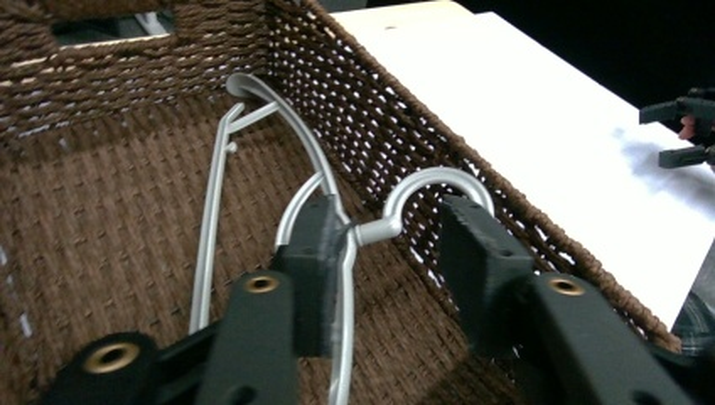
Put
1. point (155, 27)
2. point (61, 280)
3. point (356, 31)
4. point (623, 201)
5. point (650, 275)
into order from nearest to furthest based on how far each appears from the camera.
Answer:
1. point (61, 280)
2. point (650, 275)
3. point (623, 201)
4. point (356, 31)
5. point (155, 27)

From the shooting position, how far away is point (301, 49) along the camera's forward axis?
12.64 inches

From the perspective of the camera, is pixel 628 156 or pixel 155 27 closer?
pixel 628 156

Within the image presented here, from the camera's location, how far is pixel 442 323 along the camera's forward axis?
275 millimetres

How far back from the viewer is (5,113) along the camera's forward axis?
0.264 m

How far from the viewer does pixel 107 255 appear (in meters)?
0.248

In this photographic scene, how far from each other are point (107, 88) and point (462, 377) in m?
0.352

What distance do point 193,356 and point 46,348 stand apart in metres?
0.216

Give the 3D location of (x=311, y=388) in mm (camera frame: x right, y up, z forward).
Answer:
(-29, -117, 230)

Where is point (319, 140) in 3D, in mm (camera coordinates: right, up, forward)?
(-36, 58, 343)

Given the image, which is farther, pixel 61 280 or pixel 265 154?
pixel 265 154

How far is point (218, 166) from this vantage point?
0.306 metres

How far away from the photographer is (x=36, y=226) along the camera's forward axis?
24.8 cm

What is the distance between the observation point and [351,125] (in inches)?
11.86

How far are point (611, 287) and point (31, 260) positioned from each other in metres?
0.338

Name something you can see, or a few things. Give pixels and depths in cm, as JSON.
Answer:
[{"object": "hook", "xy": [437, 176], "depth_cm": 22.6}]

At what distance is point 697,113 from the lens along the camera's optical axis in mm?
472

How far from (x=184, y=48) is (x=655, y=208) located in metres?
0.558
